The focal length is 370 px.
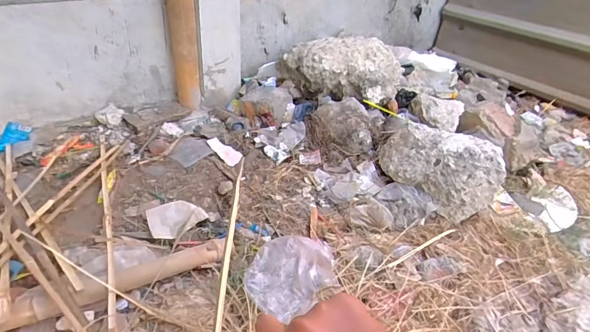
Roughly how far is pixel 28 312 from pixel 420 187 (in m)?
0.990

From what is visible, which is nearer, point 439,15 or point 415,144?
point 415,144

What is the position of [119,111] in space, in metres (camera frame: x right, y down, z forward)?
(-0.619, -0.194, 1.305)

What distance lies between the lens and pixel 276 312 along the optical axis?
2.512ft

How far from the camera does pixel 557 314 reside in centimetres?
83.0

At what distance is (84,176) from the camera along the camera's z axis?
107.3cm

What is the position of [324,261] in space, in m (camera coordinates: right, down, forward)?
(0.065, 0.211, 0.818)

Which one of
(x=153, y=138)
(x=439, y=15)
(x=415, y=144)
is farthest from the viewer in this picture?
(x=439, y=15)

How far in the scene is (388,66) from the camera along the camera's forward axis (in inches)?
53.32

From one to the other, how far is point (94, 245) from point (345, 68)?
0.968m

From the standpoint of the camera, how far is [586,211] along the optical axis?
46.06 inches

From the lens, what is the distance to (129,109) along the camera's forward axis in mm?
1334

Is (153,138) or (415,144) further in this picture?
(153,138)

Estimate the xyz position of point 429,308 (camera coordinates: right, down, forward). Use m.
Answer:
(0.302, 0.320, 0.828)

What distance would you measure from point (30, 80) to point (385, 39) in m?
1.503

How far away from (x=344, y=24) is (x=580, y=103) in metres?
1.113

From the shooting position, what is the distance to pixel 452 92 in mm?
1561

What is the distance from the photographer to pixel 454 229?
41.28 inches

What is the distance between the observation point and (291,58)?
1.407 metres

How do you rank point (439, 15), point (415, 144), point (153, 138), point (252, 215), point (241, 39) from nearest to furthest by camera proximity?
point (252, 215) < point (415, 144) < point (153, 138) < point (241, 39) < point (439, 15)

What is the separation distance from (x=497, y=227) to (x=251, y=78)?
1025 millimetres

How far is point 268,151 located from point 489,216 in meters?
0.723

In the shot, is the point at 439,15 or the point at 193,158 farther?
the point at 439,15
